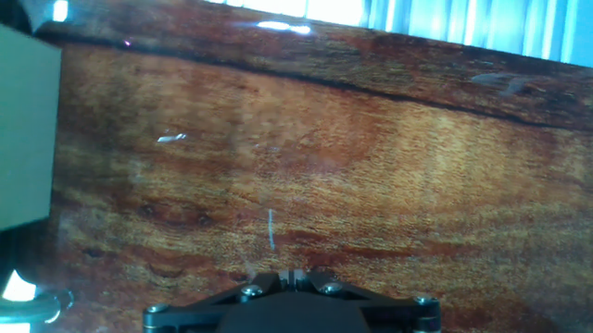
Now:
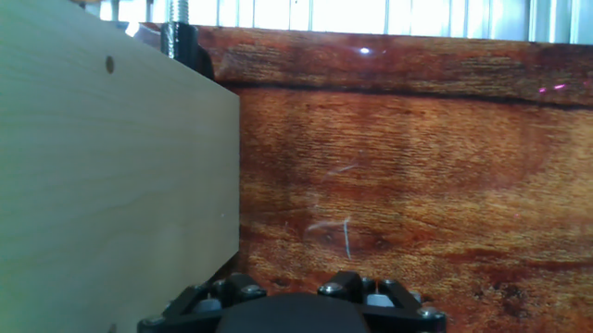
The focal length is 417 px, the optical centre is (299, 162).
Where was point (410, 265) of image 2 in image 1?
[232, 242]
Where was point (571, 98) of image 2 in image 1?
[401, 89]
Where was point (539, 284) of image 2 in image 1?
[355, 270]
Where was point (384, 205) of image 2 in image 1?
[211, 181]
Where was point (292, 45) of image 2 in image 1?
[124, 3]
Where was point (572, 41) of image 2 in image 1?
[405, 32]
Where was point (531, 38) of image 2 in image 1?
[367, 25]
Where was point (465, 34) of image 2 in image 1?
[304, 15]
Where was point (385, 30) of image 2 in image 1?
[224, 2]
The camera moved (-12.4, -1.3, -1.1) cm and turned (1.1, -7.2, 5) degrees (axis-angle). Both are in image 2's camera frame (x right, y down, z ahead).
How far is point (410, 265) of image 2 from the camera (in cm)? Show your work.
In image 1: (232, 242)
Lens distortion: small
With the camera's turn undone = (232, 242) rotated by (-1.1, 7.2, -5) degrees = (292, 253)
Disparity in x = 292 - 410 = -118 px
Pixels from centre = 292 - 299 = -7 px
Depth = (focal length · move right - pixels from centre · move ahead) / disparity = (417 · (-12.4) - (-7) · (-1.1)) / (-118) = (-5170.8 - 7.7) / (-118) = -5178.5 / (-118) = 43.9 cm
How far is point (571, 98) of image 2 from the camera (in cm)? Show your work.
In image 1: (401, 89)
Lens distortion: small
With the camera's turn undone = (401, 89) rotated by (-1.1, 7.2, -5) degrees = (451, 83)
Disparity in x = 451 - 571 = -120 px
Pixels from centre = 451 - 299 = 152 px
Depth = (focal length · move right - pixels from centre · move ahead) / disparity = (417 · (-12.4) - 152 · (-1.1)) / (-120) = (-5170.8 - (-167.2)) / (-120) = -5003.6 / (-120) = 41.7 cm
